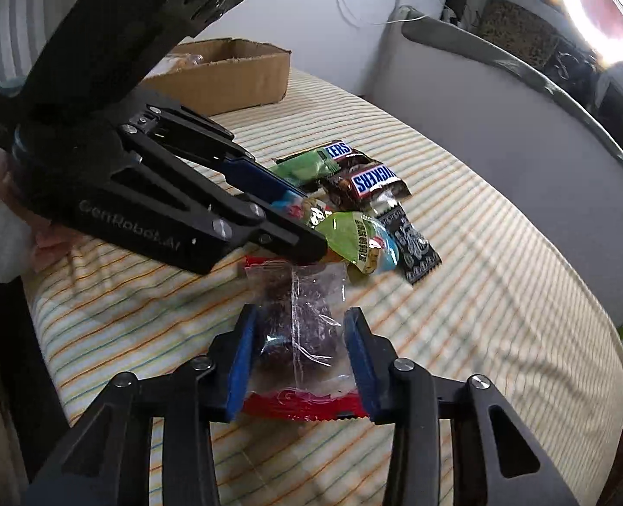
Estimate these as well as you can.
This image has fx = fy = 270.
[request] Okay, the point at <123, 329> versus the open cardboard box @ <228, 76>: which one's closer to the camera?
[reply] The point at <123, 329>.
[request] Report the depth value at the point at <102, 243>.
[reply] 5.1 inches.
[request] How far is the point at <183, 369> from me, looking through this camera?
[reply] 2.7 inches.
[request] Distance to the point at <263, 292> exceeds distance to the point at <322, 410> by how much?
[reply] 1.1 inches.
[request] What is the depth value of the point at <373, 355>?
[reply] 3.3 inches.
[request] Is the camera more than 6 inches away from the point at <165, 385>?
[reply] No.
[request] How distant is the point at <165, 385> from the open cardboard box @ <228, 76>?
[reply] 10.1 inches.
